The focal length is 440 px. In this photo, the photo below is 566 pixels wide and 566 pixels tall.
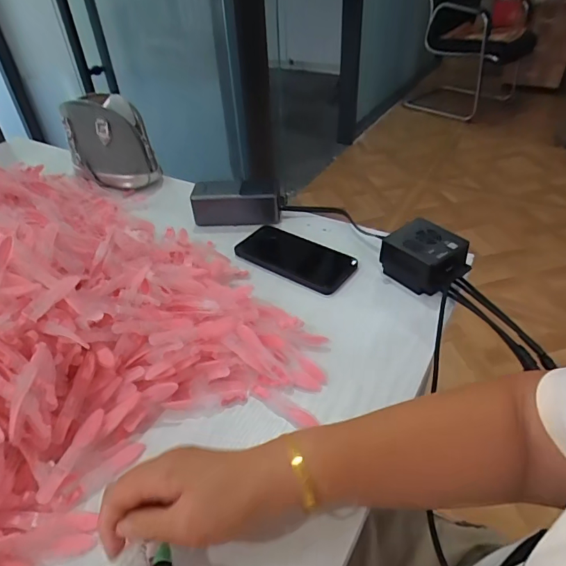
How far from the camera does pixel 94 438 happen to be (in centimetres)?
36.8

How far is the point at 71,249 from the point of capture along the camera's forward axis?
0.50 m

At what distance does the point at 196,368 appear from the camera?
420mm

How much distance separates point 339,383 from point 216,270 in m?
0.21

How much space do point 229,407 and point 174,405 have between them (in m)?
0.05

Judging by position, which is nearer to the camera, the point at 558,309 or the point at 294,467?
the point at 294,467

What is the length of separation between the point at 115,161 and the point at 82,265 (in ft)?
1.02

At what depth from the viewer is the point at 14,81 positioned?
233.1 centimetres

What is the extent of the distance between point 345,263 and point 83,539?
0.40 meters

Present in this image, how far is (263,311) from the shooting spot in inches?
18.82

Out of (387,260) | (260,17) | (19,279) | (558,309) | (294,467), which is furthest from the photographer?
(558,309)

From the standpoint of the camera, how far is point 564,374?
31.1 cm

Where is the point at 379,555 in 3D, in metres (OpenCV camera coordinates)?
(0.094, 0.266, 0.423)

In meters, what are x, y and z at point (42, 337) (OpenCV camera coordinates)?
(-0.212, 0.048, 0.386)

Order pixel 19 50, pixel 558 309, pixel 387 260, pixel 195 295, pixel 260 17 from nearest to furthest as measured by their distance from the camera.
pixel 195 295, pixel 387 260, pixel 260 17, pixel 558 309, pixel 19 50

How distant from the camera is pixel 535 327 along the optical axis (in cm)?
157.6

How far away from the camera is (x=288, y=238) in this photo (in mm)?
627

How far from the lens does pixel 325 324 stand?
486 mm

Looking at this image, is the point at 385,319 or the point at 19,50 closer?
the point at 385,319

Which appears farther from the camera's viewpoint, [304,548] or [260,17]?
[260,17]

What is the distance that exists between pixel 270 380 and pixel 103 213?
41.2 cm

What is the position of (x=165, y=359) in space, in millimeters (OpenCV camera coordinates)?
(-109, 71, 405)

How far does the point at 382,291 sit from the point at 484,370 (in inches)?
40.42
